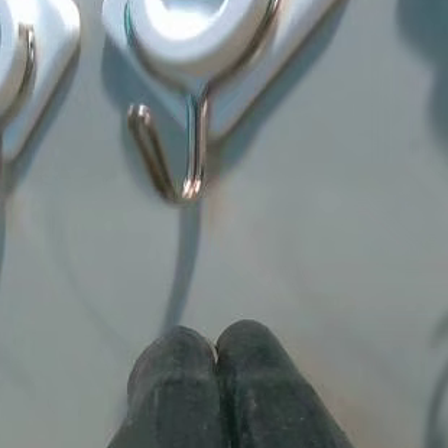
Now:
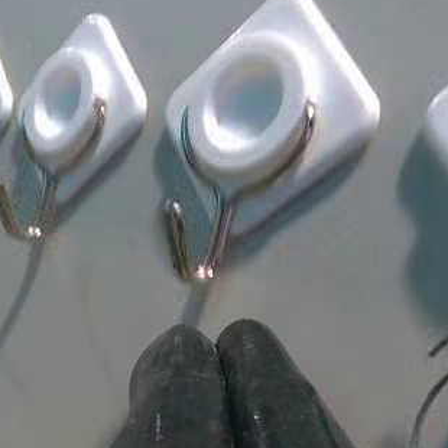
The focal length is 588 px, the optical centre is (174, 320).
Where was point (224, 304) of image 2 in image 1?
[221, 224]
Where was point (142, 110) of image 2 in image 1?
[75, 24]
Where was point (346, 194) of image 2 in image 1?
[337, 49]
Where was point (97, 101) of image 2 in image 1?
[22, 28]
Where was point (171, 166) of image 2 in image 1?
[123, 79]
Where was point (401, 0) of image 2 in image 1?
out of view
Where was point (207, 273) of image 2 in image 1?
[194, 190]
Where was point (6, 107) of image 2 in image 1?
out of view
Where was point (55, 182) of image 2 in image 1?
out of view
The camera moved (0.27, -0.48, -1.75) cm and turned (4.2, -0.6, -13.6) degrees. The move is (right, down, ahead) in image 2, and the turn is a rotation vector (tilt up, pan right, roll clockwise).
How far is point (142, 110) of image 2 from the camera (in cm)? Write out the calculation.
Match in image 1: (75, 24)
Lens distortion: small
With the camera's turn undone = (75, 24) rotated by (-4.2, 0.6, 13.6) degrees = (149, 63)
Shift in y = 63 - 110 = -47 px
Pixels from centre = 63 - 320 = -257 px
Depth = (focal length × move down - pixels from centre × move ahead) / shift = (588 × (-0.48) - (-257) × (-1.75)) / (-47) = (-282.24 - 449.75) / (-47) = -731.99 / (-47) = 15.6 cm
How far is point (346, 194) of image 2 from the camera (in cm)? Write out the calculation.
Match in image 1: (337, 49)
Lens distortion: small
With the camera's turn undone = (337, 49) rotated by (-4.2, 0.6, 13.6) degrees = (392, 143)
Shift in y = 143 - 194 = -51 px
Pixels from centre = 143 - 320 = -177 px
Depth = (focal length × move down - pixels from centre × move ahead) / shift = (588 × (-0.48) - (-177) × (-1.75)) / (-51) = (-282.24 - 309.75) / (-51) = -591.99 / (-51) = 11.6 cm
